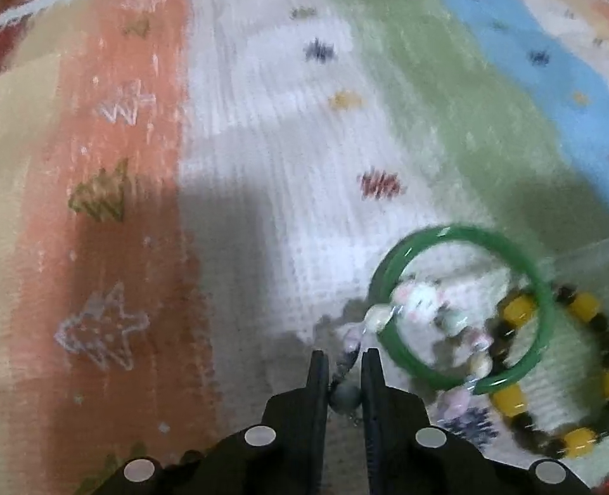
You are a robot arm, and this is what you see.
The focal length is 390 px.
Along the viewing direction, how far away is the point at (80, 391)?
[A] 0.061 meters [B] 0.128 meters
B
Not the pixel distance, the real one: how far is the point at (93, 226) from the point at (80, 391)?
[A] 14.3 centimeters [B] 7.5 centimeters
B
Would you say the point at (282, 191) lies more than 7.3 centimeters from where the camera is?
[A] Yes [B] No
A
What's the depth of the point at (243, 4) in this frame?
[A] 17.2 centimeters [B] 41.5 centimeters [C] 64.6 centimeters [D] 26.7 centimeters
D
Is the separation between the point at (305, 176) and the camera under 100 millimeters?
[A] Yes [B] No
B
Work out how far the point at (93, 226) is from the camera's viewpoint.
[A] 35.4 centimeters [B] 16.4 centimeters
B
